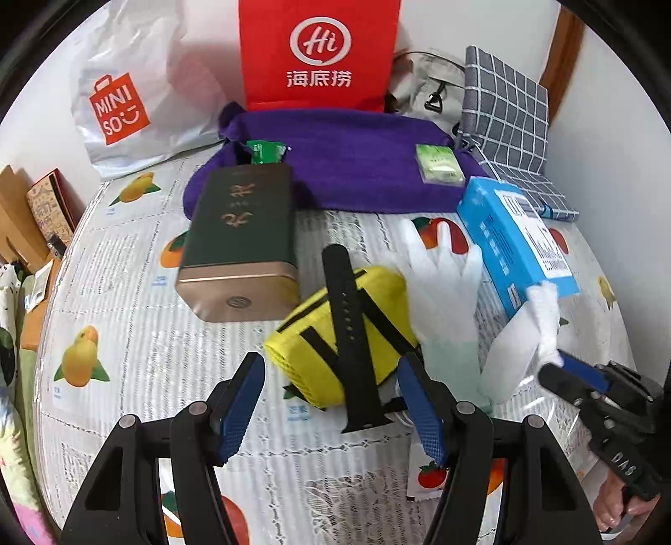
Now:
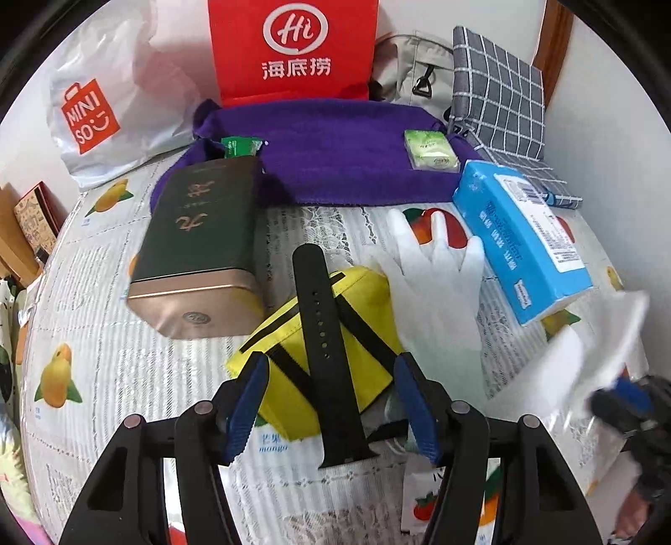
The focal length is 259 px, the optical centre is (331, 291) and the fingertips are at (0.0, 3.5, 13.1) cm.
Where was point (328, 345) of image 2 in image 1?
[353, 329]
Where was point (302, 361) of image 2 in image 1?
[330, 340]
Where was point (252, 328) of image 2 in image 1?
[287, 312]
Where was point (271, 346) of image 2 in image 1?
[304, 328]
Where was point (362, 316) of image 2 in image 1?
[380, 307]
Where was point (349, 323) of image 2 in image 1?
[369, 312]
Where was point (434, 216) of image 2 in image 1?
[440, 227]
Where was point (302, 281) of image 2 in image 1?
[331, 275]
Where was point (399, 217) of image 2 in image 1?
[410, 227]
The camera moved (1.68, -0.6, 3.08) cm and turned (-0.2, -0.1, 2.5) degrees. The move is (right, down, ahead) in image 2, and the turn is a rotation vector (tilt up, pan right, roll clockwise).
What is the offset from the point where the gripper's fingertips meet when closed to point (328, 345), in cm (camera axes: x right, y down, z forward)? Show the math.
Same point in image 1: (353, 329)
Lens distortion: small
Corrected for the turn = (353, 329) rotated by (0.2, 0.1, -2.5) degrees = (355, 327)
Disparity in x = 355 - 328 = 27 px
Pixels from centre = 355 - 331 = 24 px
Depth = (focal length × move right - pixels from centre × move ahead) / disparity = (259 × 1.68 - 24 × 3.08) / 27 = (435.12 - 73.92) / 27 = 361.2 / 27 = 13.4 cm
Right of the camera = (x - centre x) × depth / focal length = (328 - 331) × 13.4 / 259 = -0.2 cm
Down from the camera = (y - centre y) × depth / focal length = (345 - 291) × 13.4 / 259 = 2.8 cm
Offset = (right, down, depth) - fingertips = (-0.2, 2.8, 13.4) - (0.0, 3.5, 13.1) = (-0.2, -0.7, 0.3) cm
Between the fingers? yes
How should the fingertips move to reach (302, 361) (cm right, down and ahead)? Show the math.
Same point in image 1: (330, 340)
Lens distortion: small
Corrected for the turn = (330, 340) rotated by (0.2, 0.1, -2.5) degrees = (333, 339)
Disparity in x = 333 - 302 = 31 px
Pixels from centre = 333 - 331 = 2 px
Depth = (focal length × move right - pixels from centre × move ahead) / disparity = (259 × 1.68 - 2 × 3.08) / 31 = (435.12 - 6.16) / 31 = 428.96 / 31 = 13.8 cm
Right of the camera = (x - centre x) × depth / focal length = (302 - 331) × 13.8 / 259 = -1.5 cm
Down from the camera = (y - centre y) × depth / focal length = (361 - 291) × 13.8 / 259 = 3.7 cm
Offset = (right, down, depth) - fingertips = (-1.5, 3.7, 13.8) - (0.0, 3.5, 13.1) = (-1.5, 0.2, 0.7) cm
Between the fingers? maybe
